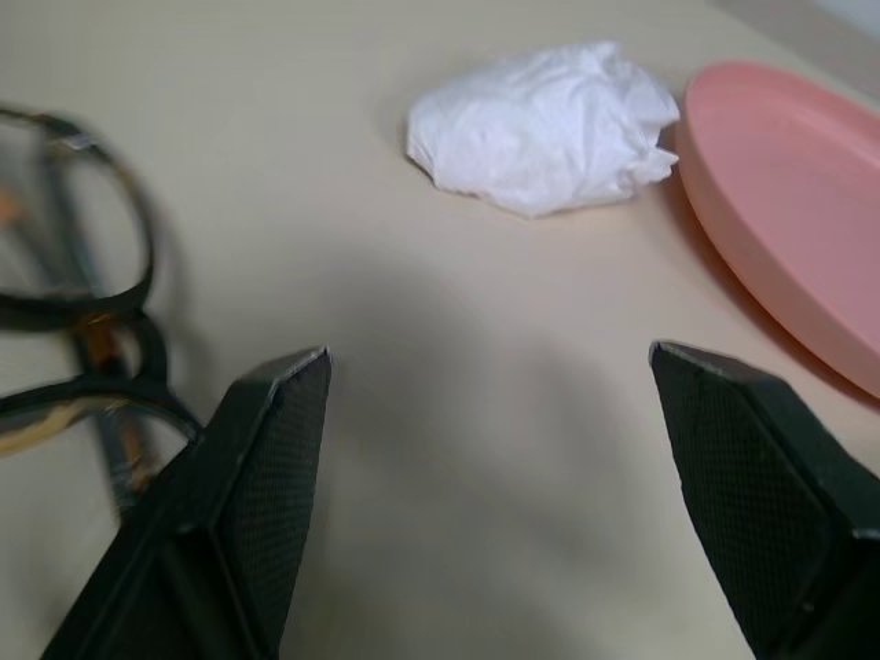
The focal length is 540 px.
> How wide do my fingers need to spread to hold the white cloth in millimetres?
49 millimetres
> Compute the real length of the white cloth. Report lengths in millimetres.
90 millimetres
